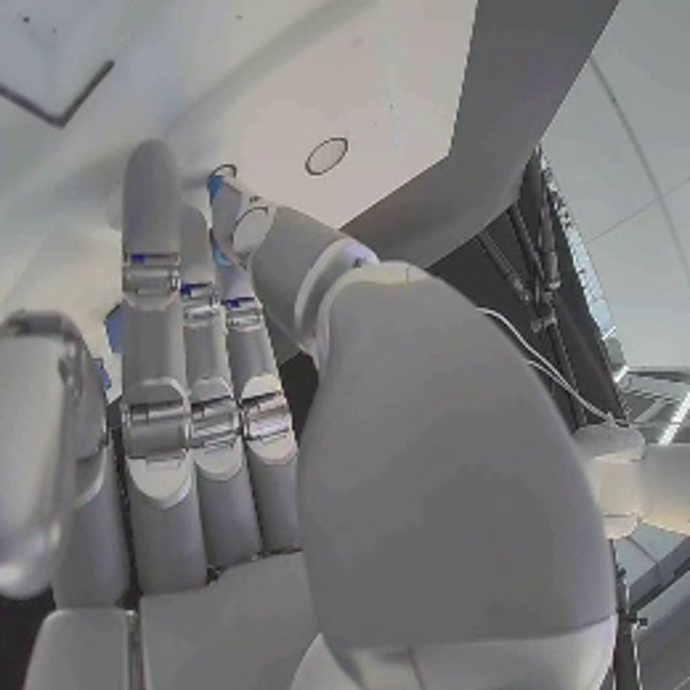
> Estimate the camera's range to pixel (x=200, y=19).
71 millimetres
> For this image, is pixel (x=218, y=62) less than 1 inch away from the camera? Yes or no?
No
